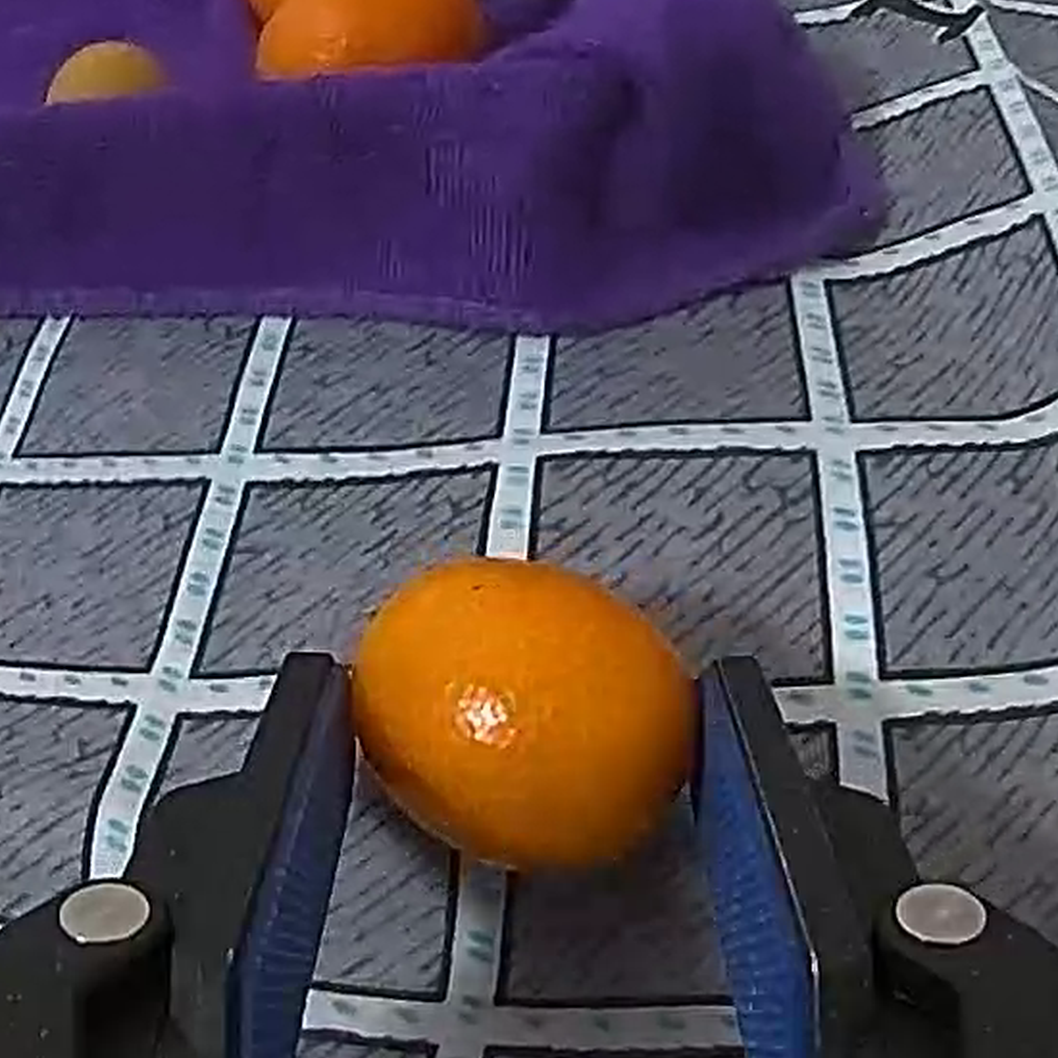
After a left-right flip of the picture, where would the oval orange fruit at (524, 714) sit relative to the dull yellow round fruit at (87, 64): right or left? Left.
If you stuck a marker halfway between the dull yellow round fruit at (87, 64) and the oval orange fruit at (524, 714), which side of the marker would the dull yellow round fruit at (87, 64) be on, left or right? Left.
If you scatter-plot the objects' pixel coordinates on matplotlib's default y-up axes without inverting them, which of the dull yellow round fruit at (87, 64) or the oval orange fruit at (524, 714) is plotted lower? The dull yellow round fruit.
